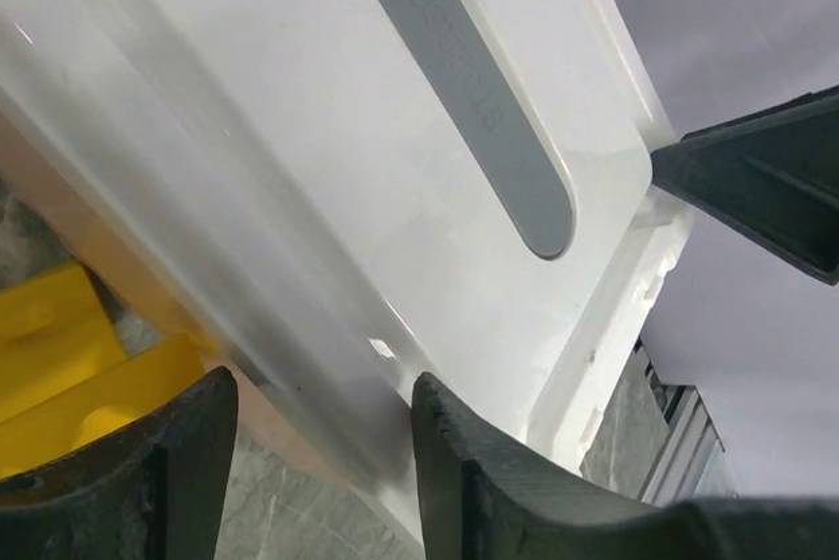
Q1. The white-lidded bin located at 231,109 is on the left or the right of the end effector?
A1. left

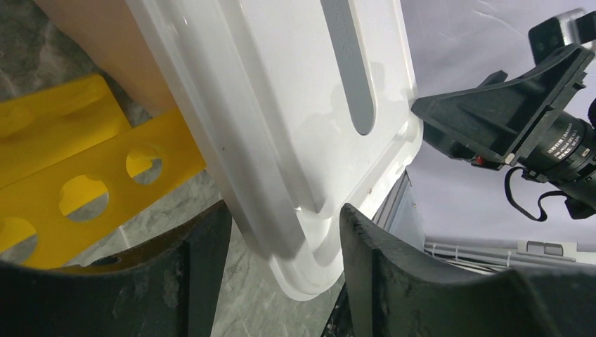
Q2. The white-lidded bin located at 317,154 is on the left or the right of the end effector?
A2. right

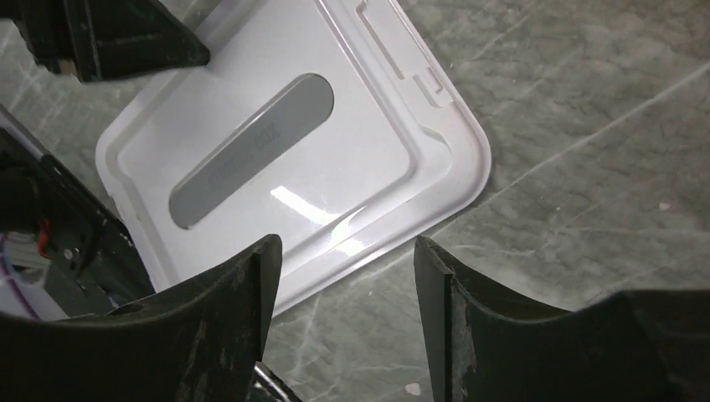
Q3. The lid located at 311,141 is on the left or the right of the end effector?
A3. left

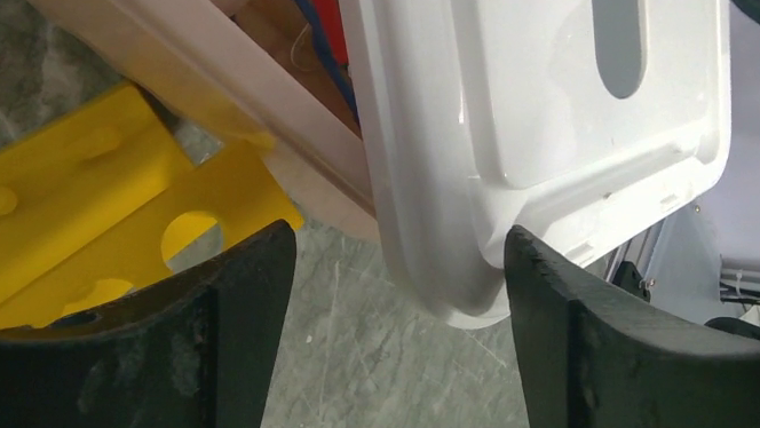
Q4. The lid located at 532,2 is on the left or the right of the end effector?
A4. right

